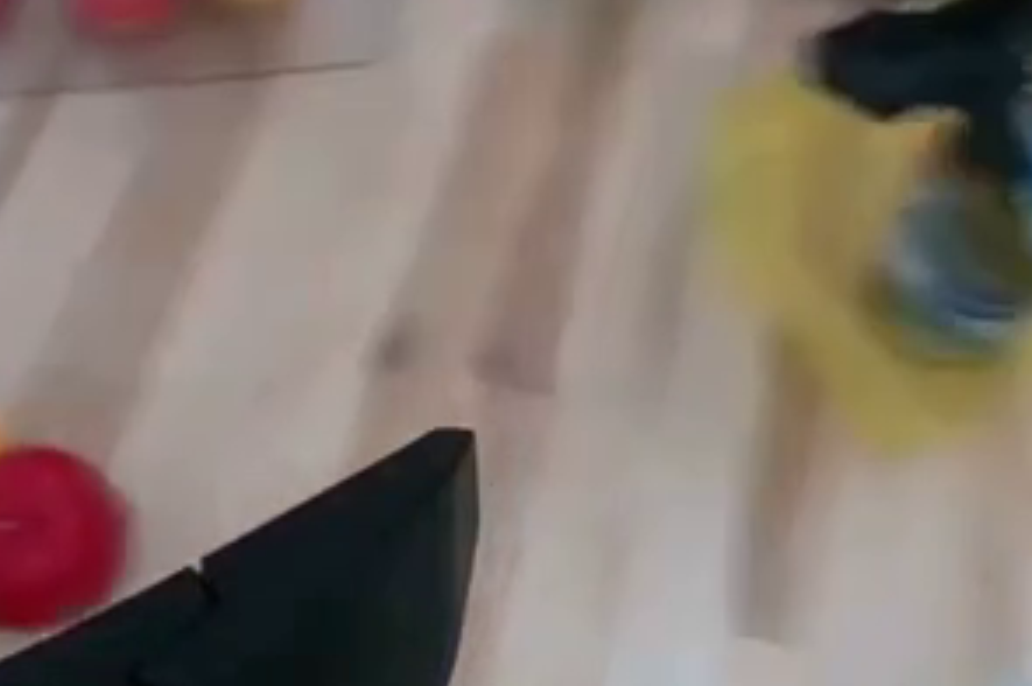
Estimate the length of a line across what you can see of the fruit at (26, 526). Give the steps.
Real size ≈ 6.3 cm
Edges: (26, 449), (26, 628)
Apparent size = 628 − 449 = 179 px
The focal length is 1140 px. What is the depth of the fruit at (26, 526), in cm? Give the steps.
Depth = focal length × real size / apparent size = 1140 × 6.3 / 179 = 40.1 cm
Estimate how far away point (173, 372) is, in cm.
48.6
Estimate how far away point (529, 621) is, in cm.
47.1
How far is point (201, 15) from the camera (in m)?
0.55
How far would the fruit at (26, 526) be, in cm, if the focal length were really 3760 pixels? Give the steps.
Depth = focal length × real size / apparent size = 3760 × 6.3 / 179 = 132.3 cm
